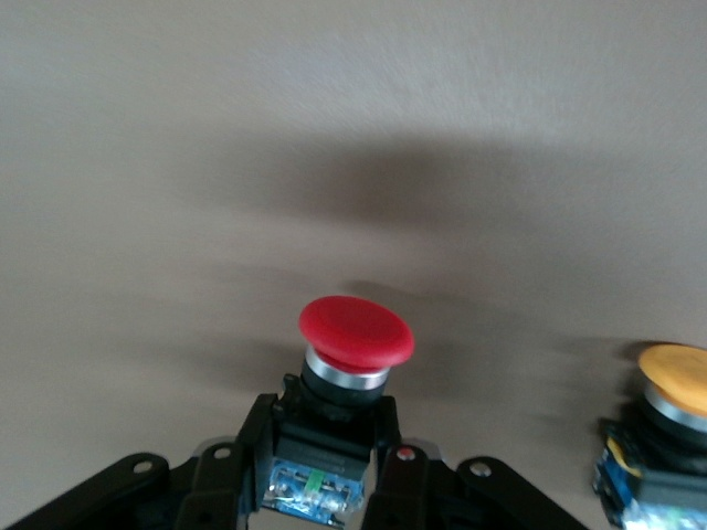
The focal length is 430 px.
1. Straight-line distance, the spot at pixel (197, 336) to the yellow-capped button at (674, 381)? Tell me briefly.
My estimate is 198 millimeters.
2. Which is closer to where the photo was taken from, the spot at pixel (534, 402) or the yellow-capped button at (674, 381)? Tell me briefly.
the yellow-capped button at (674, 381)
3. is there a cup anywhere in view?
No, there's no cup in view.
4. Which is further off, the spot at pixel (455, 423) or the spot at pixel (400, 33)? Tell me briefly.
The spot at pixel (455, 423), I'd say.
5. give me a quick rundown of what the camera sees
A red mushroom-style push button with a metal collar sits near the bottom centre, between black gripper parts. A similar button with a yellow-orange cap is partly cut off at the right edge. Both have clear bluish housings underneath, and the plain pale surface behind them has soft shadows on it.
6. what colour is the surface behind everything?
Plain greyish beige.
